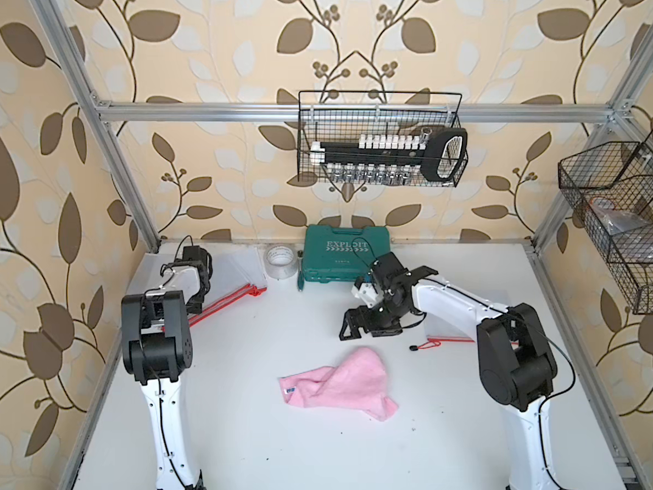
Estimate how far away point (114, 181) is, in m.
1.064
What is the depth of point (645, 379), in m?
0.874
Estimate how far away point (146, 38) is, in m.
0.831
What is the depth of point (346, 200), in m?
1.154
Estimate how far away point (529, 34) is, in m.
0.821
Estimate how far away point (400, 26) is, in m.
0.810
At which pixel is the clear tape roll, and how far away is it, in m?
(280, 261), 1.178 m
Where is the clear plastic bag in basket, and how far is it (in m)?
(635, 238), 0.713 m
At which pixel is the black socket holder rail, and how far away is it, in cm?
(385, 158), 85.7 cm
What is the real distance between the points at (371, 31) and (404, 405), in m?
0.796
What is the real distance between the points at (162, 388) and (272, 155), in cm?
64.3
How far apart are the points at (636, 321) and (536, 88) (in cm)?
55.9
